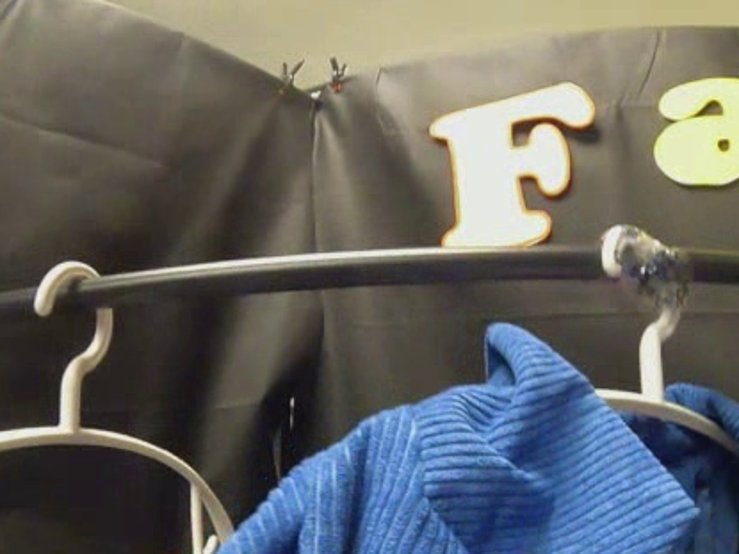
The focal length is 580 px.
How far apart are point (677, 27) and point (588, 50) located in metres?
0.177

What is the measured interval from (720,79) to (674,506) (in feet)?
2.995

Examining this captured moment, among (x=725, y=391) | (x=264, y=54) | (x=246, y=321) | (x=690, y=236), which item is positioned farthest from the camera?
(x=264, y=54)

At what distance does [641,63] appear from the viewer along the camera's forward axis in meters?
0.839

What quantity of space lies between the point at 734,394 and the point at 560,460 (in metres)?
0.589

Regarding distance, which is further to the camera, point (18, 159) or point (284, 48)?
point (284, 48)

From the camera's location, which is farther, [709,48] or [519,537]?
[709,48]

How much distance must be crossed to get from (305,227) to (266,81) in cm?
36.3

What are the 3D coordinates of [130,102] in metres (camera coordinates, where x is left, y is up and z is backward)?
(0.359, 0.319, -0.783)

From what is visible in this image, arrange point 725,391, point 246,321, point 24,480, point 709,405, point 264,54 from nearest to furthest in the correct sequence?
point 709,405 < point 24,480 < point 725,391 < point 246,321 < point 264,54

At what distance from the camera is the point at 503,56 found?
998 mm

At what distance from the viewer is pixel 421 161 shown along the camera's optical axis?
98.0 cm

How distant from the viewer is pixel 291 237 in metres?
1.004

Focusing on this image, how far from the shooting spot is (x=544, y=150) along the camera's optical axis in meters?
0.850

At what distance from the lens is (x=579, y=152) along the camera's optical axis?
82.9cm

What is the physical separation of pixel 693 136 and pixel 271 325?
0.720 m

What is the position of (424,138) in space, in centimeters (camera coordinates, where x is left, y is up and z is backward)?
(-9.1, 28.8, -100.0)

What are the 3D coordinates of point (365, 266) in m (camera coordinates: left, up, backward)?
(0.002, 0.006, -0.253)

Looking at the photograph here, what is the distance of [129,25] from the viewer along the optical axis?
2.663 feet

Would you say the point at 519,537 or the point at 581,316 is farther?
the point at 581,316

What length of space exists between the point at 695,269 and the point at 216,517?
0.361 metres

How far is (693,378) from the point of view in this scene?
0.604 metres

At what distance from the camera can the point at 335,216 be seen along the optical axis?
1.032 m
